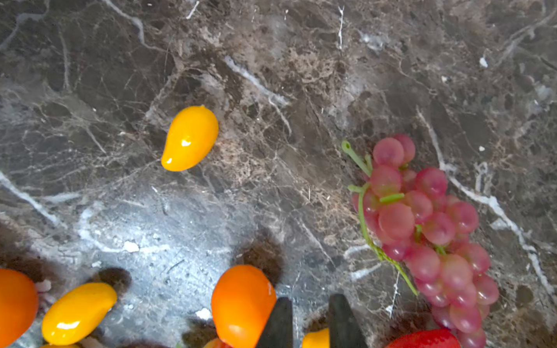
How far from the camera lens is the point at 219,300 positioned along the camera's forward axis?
153 millimetres

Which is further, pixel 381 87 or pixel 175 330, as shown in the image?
pixel 175 330

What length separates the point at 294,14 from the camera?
0.540ft

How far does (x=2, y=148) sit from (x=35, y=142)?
0.061 feet

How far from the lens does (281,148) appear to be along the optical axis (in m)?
0.175

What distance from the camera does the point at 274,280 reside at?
18.5 centimetres

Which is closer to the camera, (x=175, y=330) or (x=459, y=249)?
(x=459, y=249)

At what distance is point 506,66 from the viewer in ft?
0.538

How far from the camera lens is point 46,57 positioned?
172 millimetres

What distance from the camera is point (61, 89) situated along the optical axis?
174mm

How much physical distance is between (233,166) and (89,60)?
0.104 metres

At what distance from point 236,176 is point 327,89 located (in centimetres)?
8.1

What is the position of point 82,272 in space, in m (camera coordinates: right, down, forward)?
(-0.123, 0.059, 0.188)

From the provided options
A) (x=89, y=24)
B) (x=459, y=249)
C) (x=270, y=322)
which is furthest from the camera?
(x=89, y=24)

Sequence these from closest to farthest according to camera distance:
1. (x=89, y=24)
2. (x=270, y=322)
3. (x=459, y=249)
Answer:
(x=270, y=322), (x=459, y=249), (x=89, y=24)

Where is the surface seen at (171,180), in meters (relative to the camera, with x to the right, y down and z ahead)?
(-0.067, 0.004, 0.179)

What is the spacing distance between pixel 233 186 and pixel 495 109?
19.2cm

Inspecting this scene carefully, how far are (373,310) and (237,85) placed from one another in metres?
0.175

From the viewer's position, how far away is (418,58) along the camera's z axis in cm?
16.5

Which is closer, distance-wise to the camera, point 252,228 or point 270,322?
point 270,322

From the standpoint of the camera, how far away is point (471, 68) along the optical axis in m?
0.165

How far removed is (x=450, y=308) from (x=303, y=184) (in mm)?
120

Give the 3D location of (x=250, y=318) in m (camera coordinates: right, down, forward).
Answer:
(-0.014, 0.073, 0.149)
